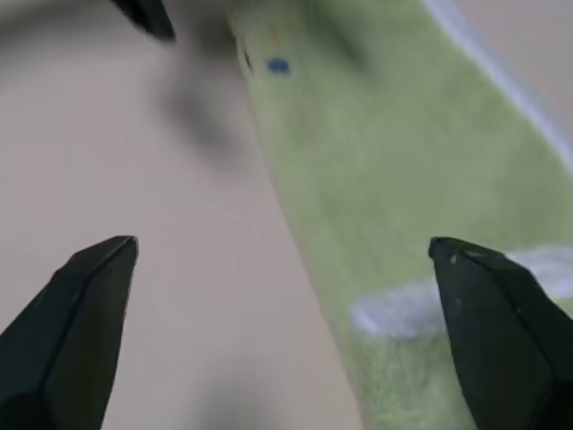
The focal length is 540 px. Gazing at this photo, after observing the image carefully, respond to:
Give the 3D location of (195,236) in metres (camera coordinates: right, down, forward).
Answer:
(-0.037, 0.009, 0.215)

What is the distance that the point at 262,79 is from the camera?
262 mm

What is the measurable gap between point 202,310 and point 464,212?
108 mm

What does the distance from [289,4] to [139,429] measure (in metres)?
0.23

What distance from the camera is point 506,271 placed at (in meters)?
0.10

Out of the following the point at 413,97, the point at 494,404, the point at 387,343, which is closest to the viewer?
the point at 494,404

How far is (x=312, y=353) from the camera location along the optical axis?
0.620 feet

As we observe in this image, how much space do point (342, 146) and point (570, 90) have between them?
125mm

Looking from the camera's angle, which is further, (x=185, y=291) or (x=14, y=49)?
(x=14, y=49)

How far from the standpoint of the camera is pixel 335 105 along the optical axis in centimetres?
25.3

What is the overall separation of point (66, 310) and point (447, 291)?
3.07 inches

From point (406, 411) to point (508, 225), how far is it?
0.271 feet

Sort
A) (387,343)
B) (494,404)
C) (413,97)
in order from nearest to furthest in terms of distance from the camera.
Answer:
(494,404) → (387,343) → (413,97)

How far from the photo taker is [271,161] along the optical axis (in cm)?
23.6

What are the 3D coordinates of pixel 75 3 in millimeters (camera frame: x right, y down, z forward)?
(-128, -129, 312)

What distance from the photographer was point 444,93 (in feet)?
0.85

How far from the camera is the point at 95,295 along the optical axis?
9.9cm

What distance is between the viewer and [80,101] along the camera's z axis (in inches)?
10.26

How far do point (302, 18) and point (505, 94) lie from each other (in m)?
0.11

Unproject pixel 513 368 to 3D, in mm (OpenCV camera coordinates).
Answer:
(36, 25, 90)

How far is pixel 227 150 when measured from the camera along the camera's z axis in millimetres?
244

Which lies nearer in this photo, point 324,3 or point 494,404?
point 494,404

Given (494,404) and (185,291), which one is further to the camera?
(185,291)
